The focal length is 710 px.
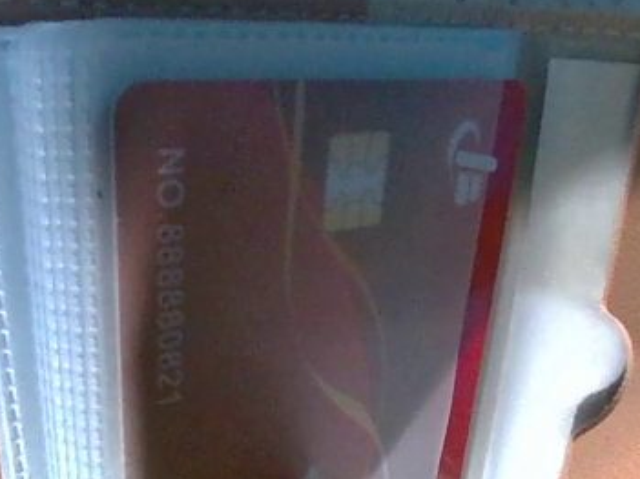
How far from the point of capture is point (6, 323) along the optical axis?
2.79 inches

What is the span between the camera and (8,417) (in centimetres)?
7.4

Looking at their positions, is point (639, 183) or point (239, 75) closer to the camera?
point (239, 75)

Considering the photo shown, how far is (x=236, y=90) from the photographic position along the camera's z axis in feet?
0.222

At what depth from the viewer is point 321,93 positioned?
74 mm

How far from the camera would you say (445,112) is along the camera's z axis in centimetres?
8.4

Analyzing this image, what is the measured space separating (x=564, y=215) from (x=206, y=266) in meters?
0.056

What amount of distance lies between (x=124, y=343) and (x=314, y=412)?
2.7cm

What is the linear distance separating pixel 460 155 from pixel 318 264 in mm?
23

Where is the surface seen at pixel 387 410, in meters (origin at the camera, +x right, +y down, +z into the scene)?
(0.009, 0.023, 0.092)

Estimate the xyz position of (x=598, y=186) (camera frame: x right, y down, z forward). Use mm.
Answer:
(40, -7, 102)

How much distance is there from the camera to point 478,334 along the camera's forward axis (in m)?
0.099

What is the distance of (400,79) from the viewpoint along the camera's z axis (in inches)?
3.12

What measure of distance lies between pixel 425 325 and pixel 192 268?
3.5 centimetres

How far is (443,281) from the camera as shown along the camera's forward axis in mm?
91

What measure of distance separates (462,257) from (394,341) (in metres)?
0.014

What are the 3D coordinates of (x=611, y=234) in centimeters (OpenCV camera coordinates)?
(4.2, -0.1, 10.4)

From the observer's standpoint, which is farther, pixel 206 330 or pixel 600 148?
pixel 600 148

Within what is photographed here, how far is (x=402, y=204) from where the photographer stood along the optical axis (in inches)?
3.29

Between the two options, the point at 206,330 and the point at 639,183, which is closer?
the point at 206,330
